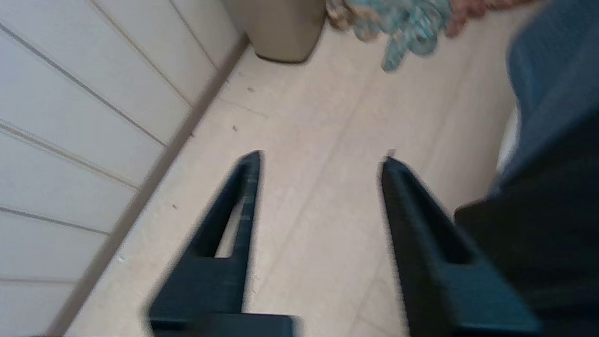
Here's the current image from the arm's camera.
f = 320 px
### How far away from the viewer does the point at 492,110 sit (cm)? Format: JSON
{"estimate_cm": 76.9}

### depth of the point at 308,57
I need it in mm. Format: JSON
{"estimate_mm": 935}

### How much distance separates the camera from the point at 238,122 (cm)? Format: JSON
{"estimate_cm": 90.0}

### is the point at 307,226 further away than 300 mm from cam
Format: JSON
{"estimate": true}

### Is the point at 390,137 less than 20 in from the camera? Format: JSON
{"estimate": false}

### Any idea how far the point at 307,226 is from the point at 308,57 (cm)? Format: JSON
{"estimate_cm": 49.3}

